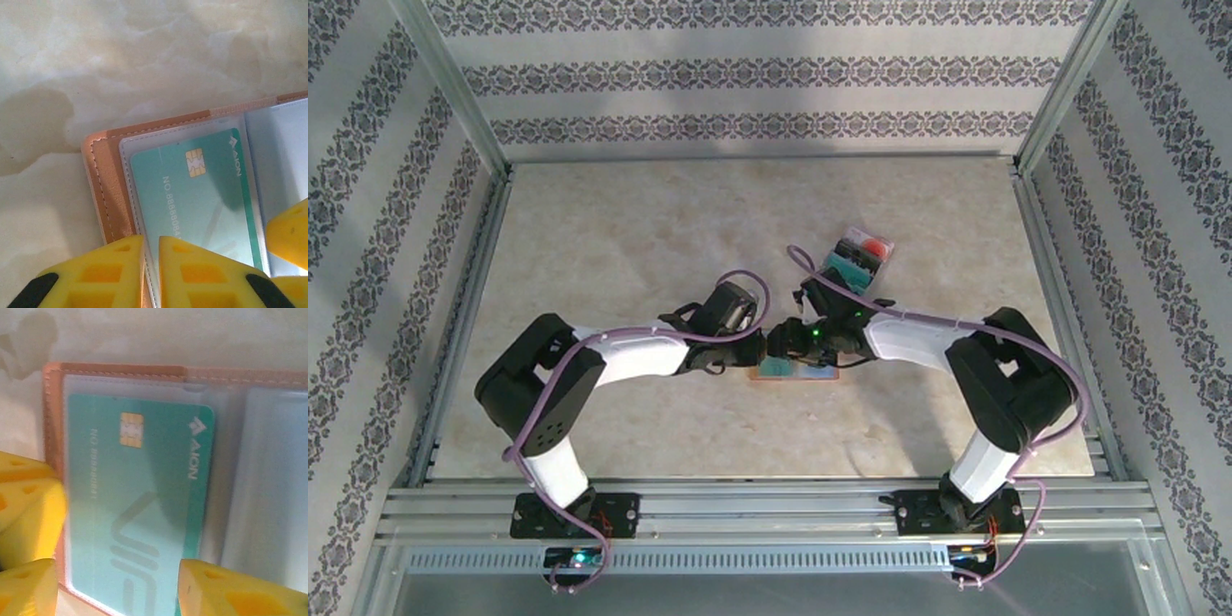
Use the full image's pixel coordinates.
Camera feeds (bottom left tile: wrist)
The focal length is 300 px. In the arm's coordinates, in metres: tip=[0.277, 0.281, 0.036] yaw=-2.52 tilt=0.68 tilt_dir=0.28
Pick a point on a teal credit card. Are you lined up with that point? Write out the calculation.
Teal credit card: at (132, 518)
Where the gripper would land if it went straight down: (148, 550)
Offset right in the picture ≈ -0.006 m
Offset up in the picture ≈ 0.010 m
Picture right, in the arm's axes = (cos(yaw), sin(yaw)) = (cos(-2.52), sin(-2.52)) = (-0.813, -0.582)
Picture up, in the arm's axes = (-sin(yaw), cos(yaw)) = (0.582, -0.813)
Move = offset right × picture right + offset up × picture up = -0.006 × (-0.813, -0.582) + 0.010 × (0.582, -0.813) = (0.011, -0.005) m
Goal = tip + move = (0.277, 0.281) + (0.011, -0.005) = (0.288, 0.276) m
Length of the move = √(0.011² + (-0.005)²) = 0.012 m
Lined up (within 0.02 m)? 0.012 < 0.02, so yes
